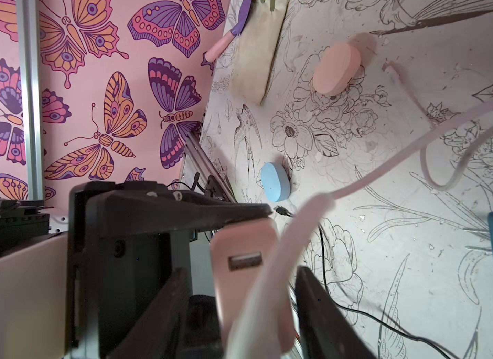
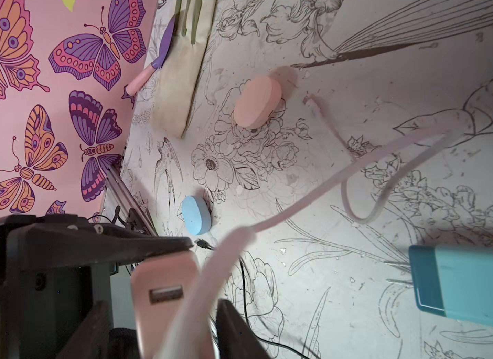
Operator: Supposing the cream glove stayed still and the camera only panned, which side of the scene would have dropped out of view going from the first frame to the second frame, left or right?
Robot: left
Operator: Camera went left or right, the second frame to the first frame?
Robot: left
